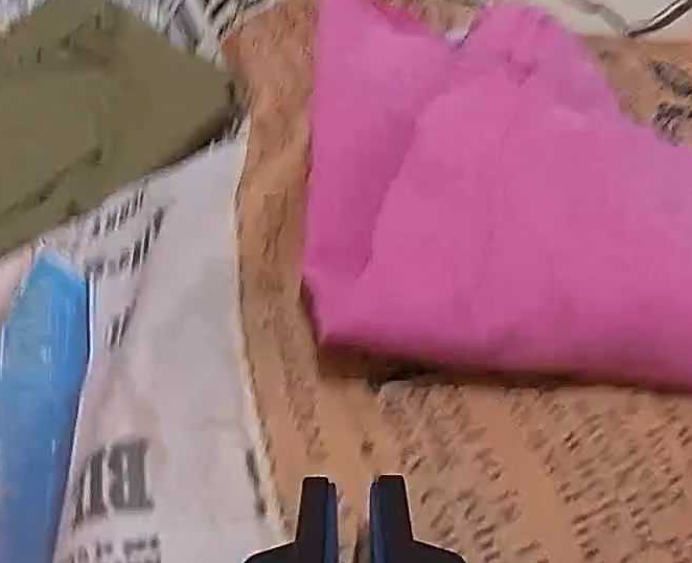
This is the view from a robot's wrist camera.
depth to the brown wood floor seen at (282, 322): Brown wood floor not visible
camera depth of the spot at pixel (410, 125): 19.7 cm
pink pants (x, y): (543, 226)
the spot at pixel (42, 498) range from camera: 16.3 cm
